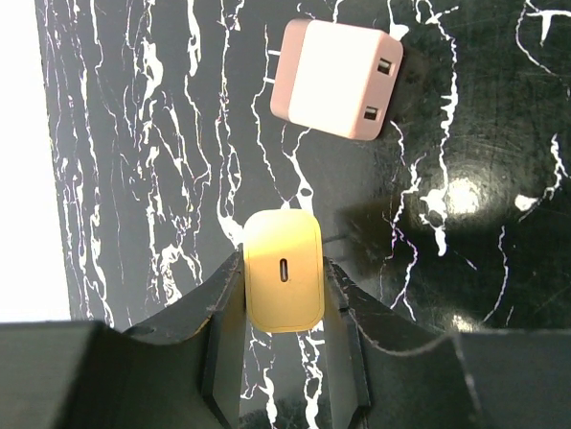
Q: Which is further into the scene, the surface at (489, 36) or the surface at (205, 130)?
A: surface at (205, 130)
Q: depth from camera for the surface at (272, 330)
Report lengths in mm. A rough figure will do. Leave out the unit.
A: 131
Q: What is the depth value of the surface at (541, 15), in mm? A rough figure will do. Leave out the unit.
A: 120
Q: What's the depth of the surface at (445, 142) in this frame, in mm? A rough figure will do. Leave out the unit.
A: 144
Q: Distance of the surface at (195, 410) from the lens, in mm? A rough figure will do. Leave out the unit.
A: 67
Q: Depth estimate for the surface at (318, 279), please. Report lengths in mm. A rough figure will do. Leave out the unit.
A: 132
